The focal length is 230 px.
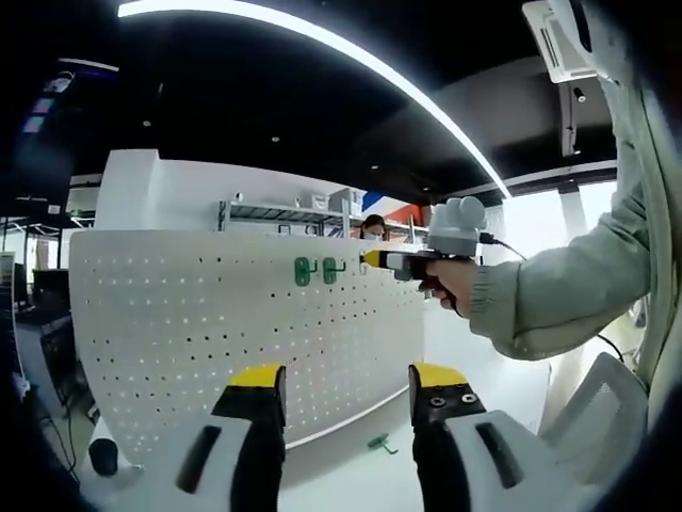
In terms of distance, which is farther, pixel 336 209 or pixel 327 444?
pixel 336 209

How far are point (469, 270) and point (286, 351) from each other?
0.911 ft

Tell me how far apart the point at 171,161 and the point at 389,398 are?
127.54 inches

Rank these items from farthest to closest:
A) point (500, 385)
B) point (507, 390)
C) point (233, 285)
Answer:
point (500, 385)
point (507, 390)
point (233, 285)

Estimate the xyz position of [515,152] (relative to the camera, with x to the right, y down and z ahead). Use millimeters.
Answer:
(3061, -1944, 2841)

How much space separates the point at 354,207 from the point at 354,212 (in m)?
0.083

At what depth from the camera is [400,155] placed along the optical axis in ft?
10.658

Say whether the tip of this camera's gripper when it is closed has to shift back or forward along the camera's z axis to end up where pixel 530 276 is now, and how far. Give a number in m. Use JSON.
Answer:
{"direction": "forward", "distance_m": 0.041}

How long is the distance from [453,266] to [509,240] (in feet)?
18.416

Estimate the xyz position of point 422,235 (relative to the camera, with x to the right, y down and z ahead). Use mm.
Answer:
(1612, -519, 4501)

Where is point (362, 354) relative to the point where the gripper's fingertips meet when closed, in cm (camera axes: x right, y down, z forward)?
(3.7, 13.3, 28.6)

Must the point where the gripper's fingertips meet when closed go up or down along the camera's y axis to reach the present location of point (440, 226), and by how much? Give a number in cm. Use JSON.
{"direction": "up", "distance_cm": 9.2}

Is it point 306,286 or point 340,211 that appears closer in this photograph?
point 306,286

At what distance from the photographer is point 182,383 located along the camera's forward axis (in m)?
0.208

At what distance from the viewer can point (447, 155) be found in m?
3.228

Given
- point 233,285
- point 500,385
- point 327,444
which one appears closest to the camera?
point 233,285

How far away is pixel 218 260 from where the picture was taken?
0.265 m

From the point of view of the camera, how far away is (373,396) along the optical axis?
0.422 meters

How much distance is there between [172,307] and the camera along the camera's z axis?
217 millimetres

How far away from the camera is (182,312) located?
0.226m

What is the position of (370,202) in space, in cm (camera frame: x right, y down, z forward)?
(49.1, -113.8, 431.8)

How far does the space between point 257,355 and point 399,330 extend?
319 mm

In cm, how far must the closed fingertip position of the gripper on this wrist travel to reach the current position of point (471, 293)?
16.8

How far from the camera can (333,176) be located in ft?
11.661

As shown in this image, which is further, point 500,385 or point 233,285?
point 500,385

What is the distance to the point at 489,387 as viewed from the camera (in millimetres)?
406

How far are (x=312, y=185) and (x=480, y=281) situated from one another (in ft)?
11.320
